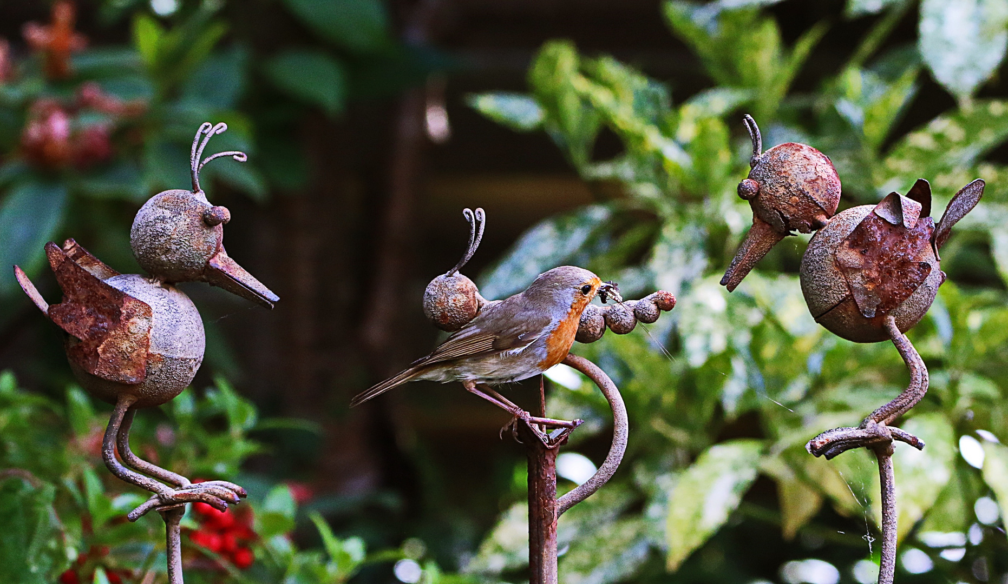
1. Let me know the length of the robin. Give it in centimeters. Format: JSON
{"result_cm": 13.6}
2. Judging by the image, how wide do you think the robin is? Give it in centimeters. Format: JSON
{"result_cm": 5.9}
